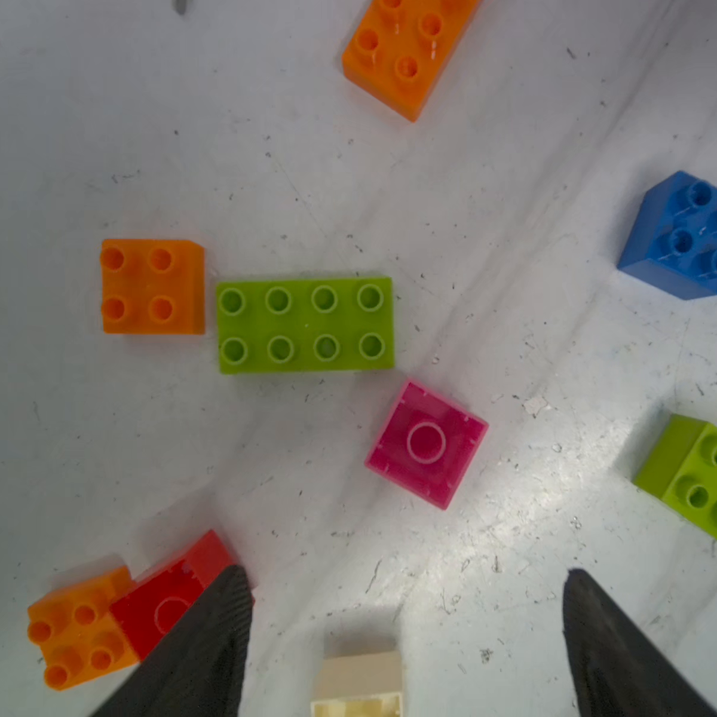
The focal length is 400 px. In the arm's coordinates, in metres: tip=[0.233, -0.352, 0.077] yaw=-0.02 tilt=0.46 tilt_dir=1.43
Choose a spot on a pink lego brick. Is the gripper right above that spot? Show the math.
Pink lego brick: at (432, 434)
Spot straight below the gripper: (401, 497)
Gap right in the image ~ 0.009 m
Gap up in the image ~ 0.026 m
Image right, in the arm's axes = (cos(yaw), sin(yaw)) = (cos(-0.02), sin(-0.02)) = (1.000, -0.020)
Image up, in the arm's axes = (-sin(yaw), cos(yaw)) = (0.020, 1.000)
Move = gap right * image right + gap up * image up = 0.009 * (1.000, -0.020) + 0.026 * (0.020, 1.000) = (0.010, 0.026) m
New position = tip + move = (0.233, -0.352) + (0.010, 0.026) = (0.243, -0.326) m
Length of the move = sqrt(0.010**2 + 0.026**2) = 0.028 m
Lined up (within 0.02 m)? 0.028 >= 0.02, so no
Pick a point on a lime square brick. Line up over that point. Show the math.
Lime square brick: at (702, 471)
Spot straight below the gripper: (401, 497)
Gap right in the image ~ 0.105 m
Gap up in the image ~ 0.012 m
Image right, in the arm's axes = (cos(yaw), sin(yaw)) = (cos(-0.02), sin(-0.02)) = (1.000, -0.020)
Image up, in the arm's axes = (-sin(yaw), cos(yaw)) = (0.020, 1.000)
Move = gap right * image right + gap up * image up = 0.105 * (1.000, -0.020) + 0.012 * (0.020, 1.000) = (0.105, 0.010) m
New position = tip + move = (0.233, -0.352) + (0.105, 0.010) = (0.338, -0.342) m
Length of the move = sqrt(0.105**2 + 0.010**2) = 0.105 m
Lined up before moving (within 0.02 m)? 0.105 >= 0.02, so no
